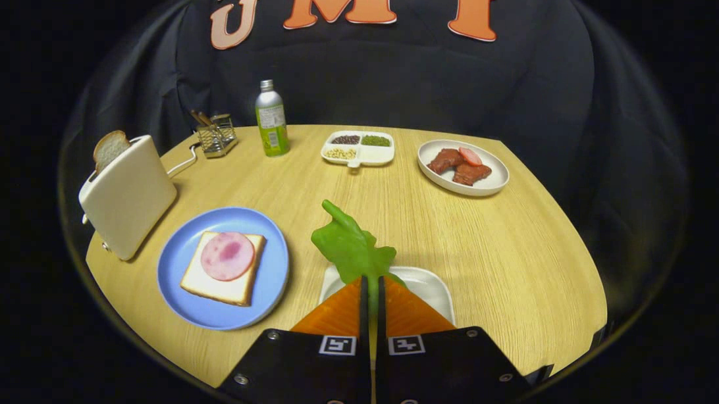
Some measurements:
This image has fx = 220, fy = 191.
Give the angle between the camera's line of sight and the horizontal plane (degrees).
43°
